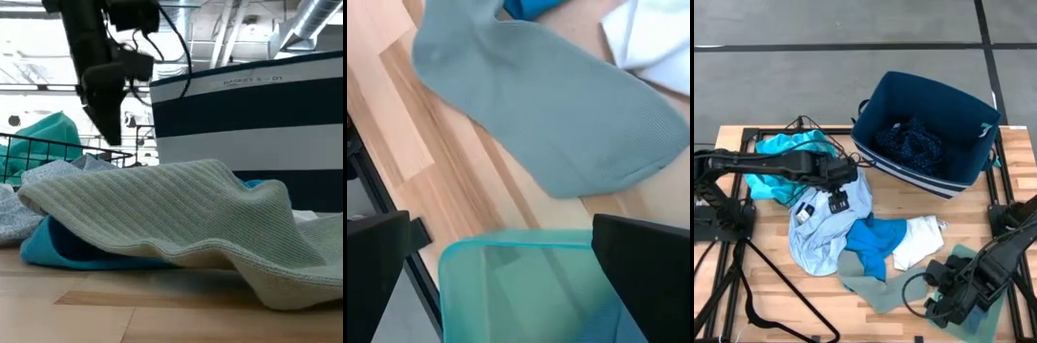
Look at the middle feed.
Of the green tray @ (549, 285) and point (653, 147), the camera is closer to point (653, 147).
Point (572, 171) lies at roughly 223 millimetres from the camera.
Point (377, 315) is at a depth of 80 millimetres.
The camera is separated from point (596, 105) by 212 millimetres.
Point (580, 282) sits 239 millimetres from the camera.
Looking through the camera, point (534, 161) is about 237 millimetres away.
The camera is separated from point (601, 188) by 220 millimetres.
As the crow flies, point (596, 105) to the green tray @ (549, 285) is 137 millimetres.
